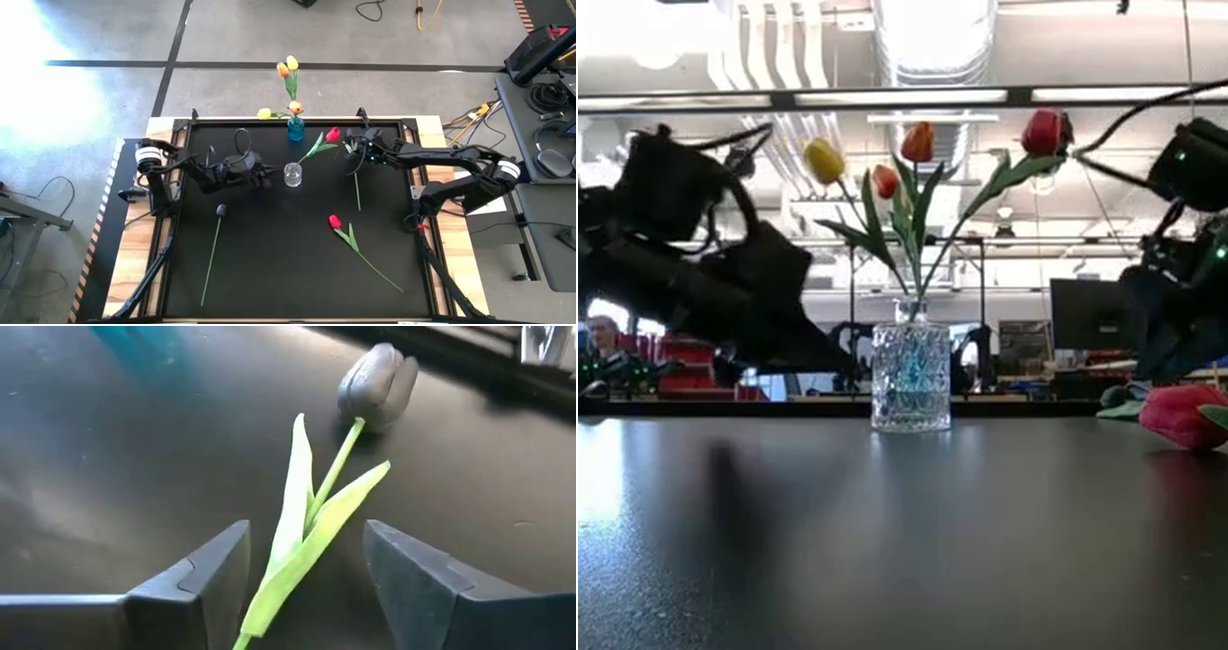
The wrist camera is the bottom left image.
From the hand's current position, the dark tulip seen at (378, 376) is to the right.
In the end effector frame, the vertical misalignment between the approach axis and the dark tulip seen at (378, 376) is 5.6 cm up.
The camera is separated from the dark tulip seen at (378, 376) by 13.8 cm.
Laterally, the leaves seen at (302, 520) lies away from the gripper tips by 0.3 cm to the left.
